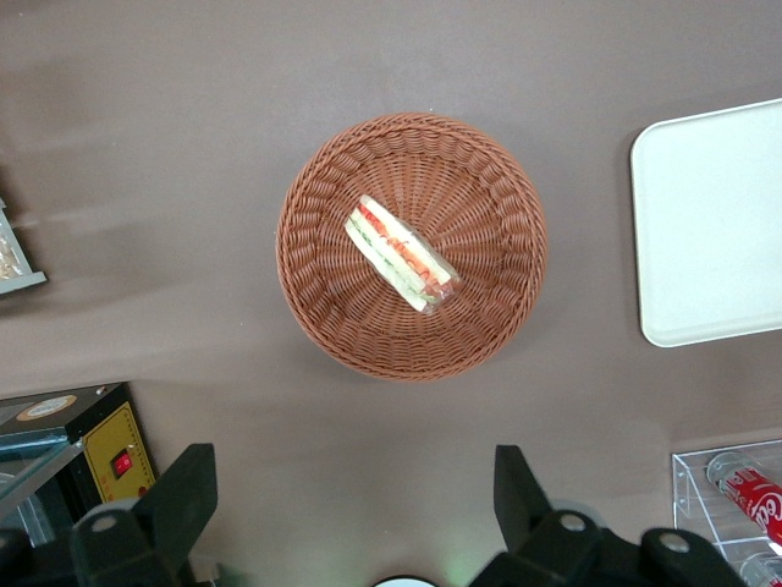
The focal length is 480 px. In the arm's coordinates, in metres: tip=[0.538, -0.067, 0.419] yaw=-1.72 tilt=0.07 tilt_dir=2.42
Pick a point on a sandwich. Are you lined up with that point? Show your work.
Sandwich: pixel (401, 252)
Spot straight below the gripper: (392, 281)
Error right in the image ≈ 0.009 m
Error up in the image ≈ 0.028 m
Image right, in the arm's axes = (cos(yaw), sin(yaw)) = (cos(-1.72), sin(-1.72)) = (-0.149, -0.989)
Image up, in the arm's axes = (-sin(yaw), cos(yaw)) = (0.989, -0.149)
Move = error right · image right + error up · image up = 0.009 · (-0.149, -0.989) + 0.028 · (0.989, -0.149) = (0.026, -0.013) m
Goal = tip + move = (0.538, -0.067) + (0.026, -0.013) = (0.564, -0.080) m
Distance to move = √(0.026² + (-0.013)²) = 0.029 m
Lined up (within 0.02 m)? 0.029 ≥ 0.02, so no
